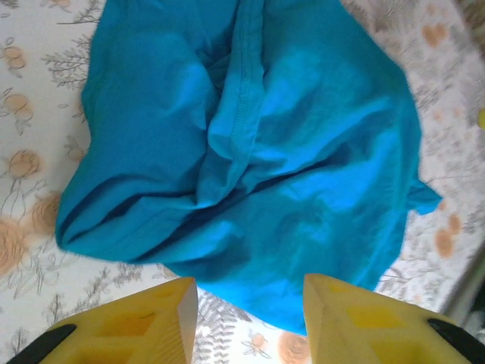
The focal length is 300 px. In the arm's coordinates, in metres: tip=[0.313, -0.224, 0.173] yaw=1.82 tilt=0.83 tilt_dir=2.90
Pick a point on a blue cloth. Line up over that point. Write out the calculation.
Blue cloth: at (250, 164)
Going straight down, the gripper lands at: (159, 273)
Error right in the picture ≈ 0.067 m
Error up in the picture ≈ 0.089 m
Picture right, in the arm's axes = (cos(yaw), sin(yaw)) = (cos(1.82), sin(1.82)) = (-0.247, 0.969)
Picture up, in the arm's axes = (-sin(yaw), cos(yaw)) = (-0.969, -0.247)
Move = error right · picture right + error up · picture up = 0.067 · (-0.247, 0.969) + 0.089 · (-0.969, -0.247) = (-0.103, 0.043) m
Target = tip + move = (0.313, -0.224) + (-0.103, 0.043) = (0.210, -0.181) m
Length of the move = √((-0.103)² + 0.043²) = 0.112 m
Lined up already (within 0.02 m)? 0.112 ≥ 0.02, so no
